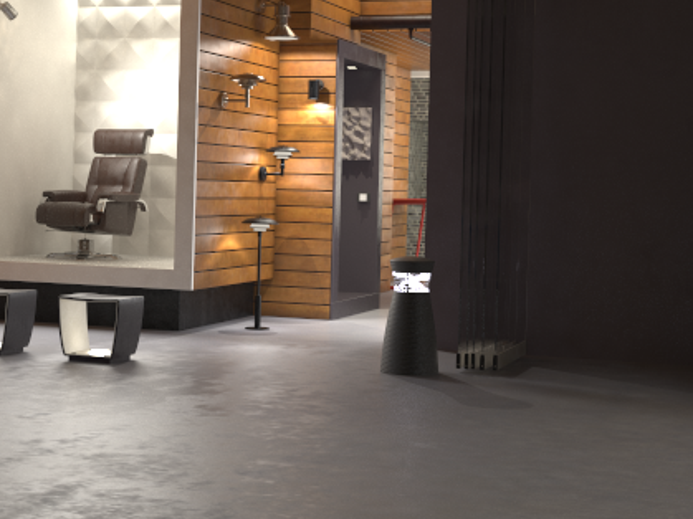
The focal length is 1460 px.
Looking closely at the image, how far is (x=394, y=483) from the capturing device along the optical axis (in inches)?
218

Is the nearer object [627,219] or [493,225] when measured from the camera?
[493,225]

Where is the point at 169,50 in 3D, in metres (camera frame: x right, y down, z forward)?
(-1.50, -1.78, 12.33)

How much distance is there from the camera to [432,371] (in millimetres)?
8750

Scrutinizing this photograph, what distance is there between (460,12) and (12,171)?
3.96 m

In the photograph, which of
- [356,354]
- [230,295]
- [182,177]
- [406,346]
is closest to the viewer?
[406,346]

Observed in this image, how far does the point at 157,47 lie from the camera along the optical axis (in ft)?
40.6

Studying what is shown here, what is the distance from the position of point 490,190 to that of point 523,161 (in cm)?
68

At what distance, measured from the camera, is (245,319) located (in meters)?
11.9

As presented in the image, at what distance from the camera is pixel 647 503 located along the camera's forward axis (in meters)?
5.36

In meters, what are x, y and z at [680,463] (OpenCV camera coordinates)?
(1.37, 0.84, 6.16)

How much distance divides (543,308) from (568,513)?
4.88 meters

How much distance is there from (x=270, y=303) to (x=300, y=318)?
0.92 ft

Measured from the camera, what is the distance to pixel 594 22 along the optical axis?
385 inches

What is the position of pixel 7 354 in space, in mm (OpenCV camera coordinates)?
(-2113, 593, 9066)

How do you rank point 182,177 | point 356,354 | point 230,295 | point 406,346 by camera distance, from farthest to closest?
point 230,295 → point 182,177 → point 356,354 → point 406,346

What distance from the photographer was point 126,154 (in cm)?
1209

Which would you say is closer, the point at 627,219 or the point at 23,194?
the point at 627,219

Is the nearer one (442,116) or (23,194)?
(442,116)

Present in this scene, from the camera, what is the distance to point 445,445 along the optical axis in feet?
21.0

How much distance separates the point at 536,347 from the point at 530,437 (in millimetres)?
3337

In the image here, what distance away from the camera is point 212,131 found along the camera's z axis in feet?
35.4

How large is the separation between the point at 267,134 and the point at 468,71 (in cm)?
334
